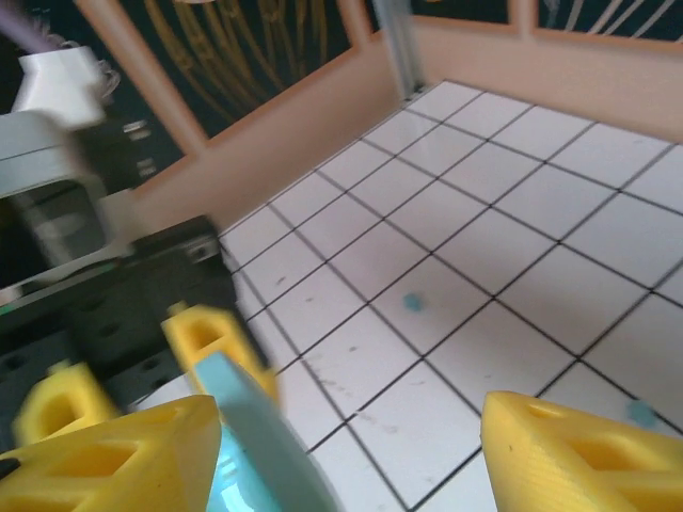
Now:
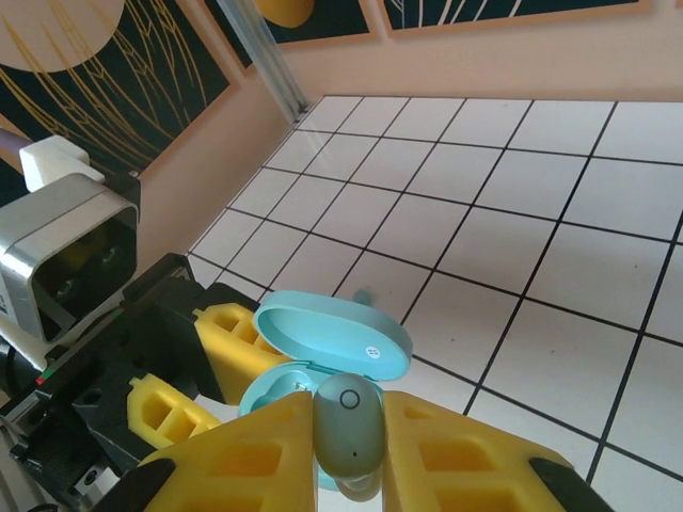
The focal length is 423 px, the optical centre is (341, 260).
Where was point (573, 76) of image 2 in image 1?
out of view
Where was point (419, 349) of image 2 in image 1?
[450, 372]
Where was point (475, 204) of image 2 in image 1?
[563, 242]
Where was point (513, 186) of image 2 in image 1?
[613, 235]
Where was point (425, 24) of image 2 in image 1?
[575, 29]
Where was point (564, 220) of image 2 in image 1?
[657, 291]
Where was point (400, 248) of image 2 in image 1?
[467, 263]
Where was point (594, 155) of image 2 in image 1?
out of view
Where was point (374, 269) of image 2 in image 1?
[433, 276]
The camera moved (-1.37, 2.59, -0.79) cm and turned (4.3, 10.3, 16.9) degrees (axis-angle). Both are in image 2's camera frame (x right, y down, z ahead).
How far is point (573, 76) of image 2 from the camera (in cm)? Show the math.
In image 1: out of view, so can't triangulate
Estimated depth ≈ 52.8 cm
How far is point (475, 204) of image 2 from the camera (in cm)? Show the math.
In image 1: (563, 242)
Lens distortion: small
Without the rotation = (563, 242) rotated by (-4.3, -10.3, -16.9) degrees = (465, 225)
Parallax in y = 225 - 204 = 21 px
Pixels from centre = 225 - 260 = -35 px
Depth = (focal length * move down - pixels from centre * move ahead) / parallax = (423 * 2.59 - (-35) * (-0.79)) / 21 = (1095.57 - 27.65) / 21 = 1067.92 / 21 = 50.9 cm
